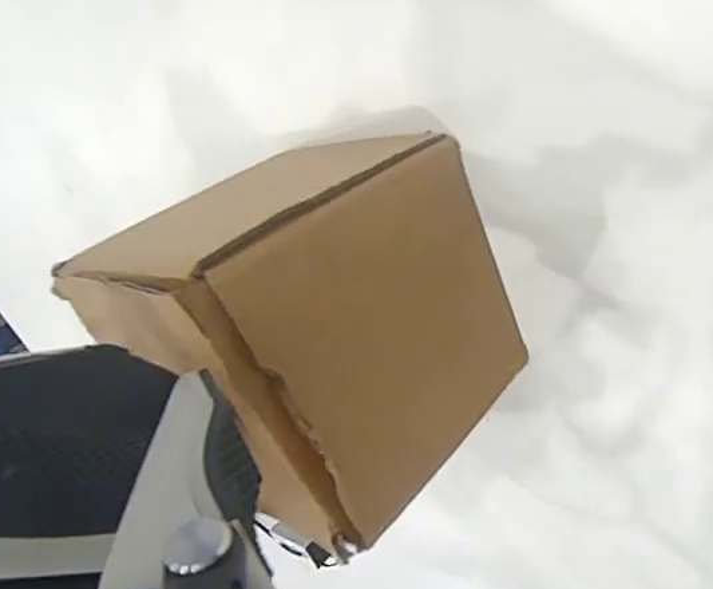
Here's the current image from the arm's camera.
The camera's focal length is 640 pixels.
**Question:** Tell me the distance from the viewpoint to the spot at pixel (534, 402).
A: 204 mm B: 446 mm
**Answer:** A: 204 mm

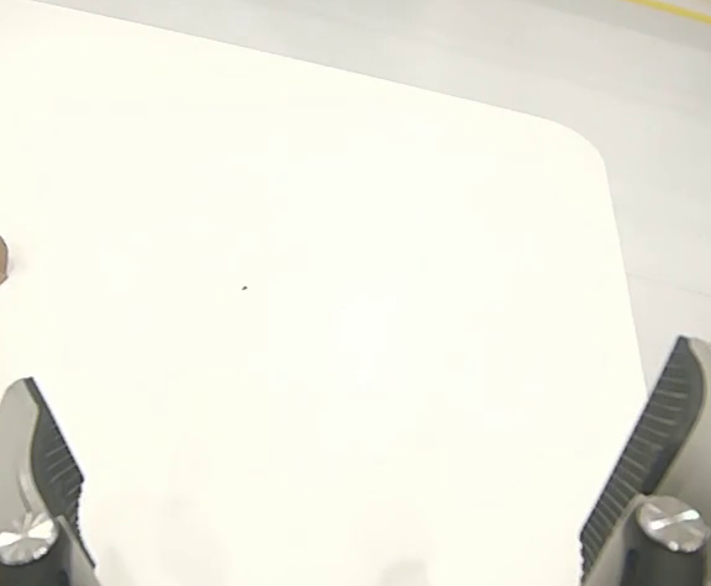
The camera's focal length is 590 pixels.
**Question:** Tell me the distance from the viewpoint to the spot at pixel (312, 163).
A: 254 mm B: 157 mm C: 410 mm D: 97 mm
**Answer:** C: 410 mm

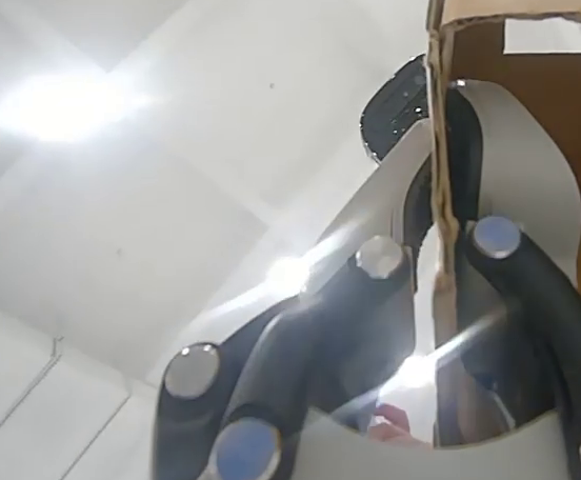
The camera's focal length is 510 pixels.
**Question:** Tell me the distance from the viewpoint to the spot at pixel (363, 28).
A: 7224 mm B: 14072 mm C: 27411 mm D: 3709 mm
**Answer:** D: 3709 mm

